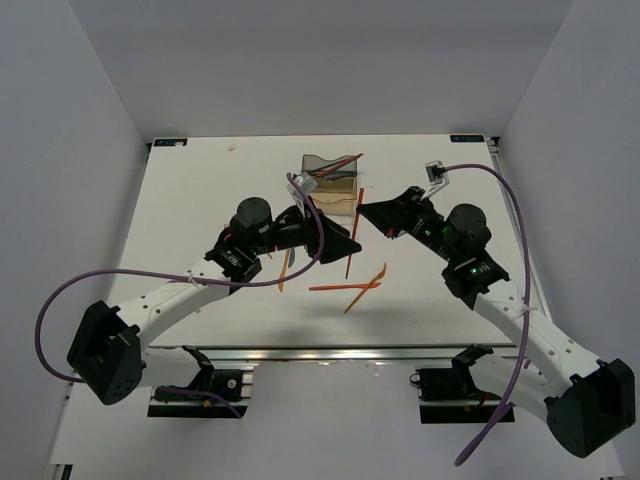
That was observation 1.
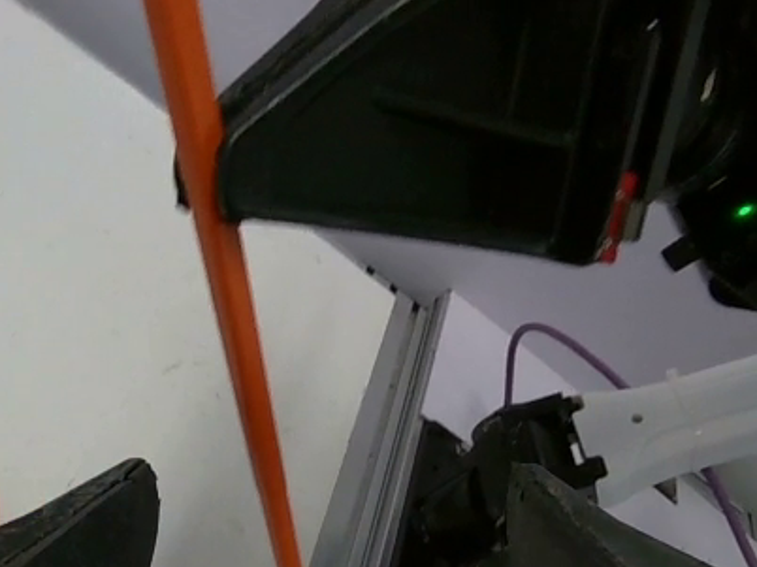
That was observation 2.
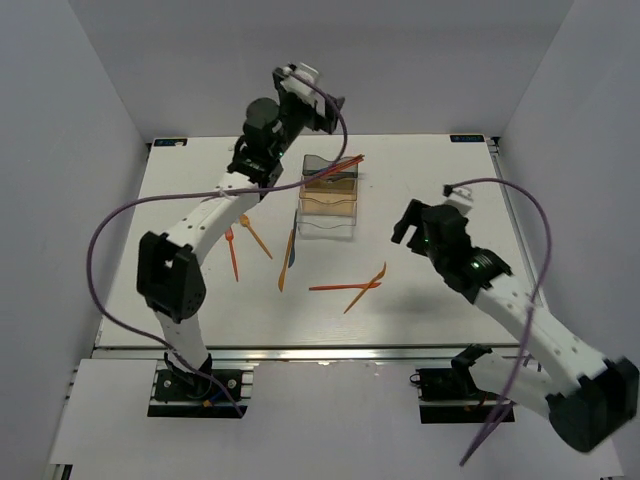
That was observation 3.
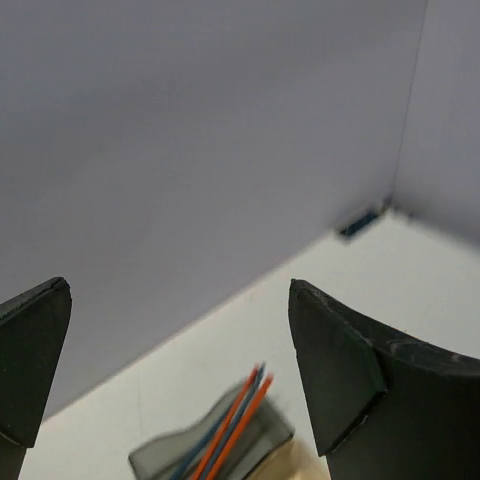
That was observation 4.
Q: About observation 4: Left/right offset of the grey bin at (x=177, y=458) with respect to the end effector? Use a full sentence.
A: The left-right offset of the grey bin at (x=177, y=458) with respect to the end effector is 0.4 inches left.
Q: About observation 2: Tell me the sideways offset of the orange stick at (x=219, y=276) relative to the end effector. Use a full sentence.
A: The arm's lateral step to align the jaws with the orange stick at (x=219, y=276) is 0.7 inches left.
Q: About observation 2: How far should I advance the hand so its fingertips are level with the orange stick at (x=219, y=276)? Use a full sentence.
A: Ignoring sideways offset, the orange stick at (x=219, y=276) is ahead of the fingertips along the approach axis by 0.4 inches.
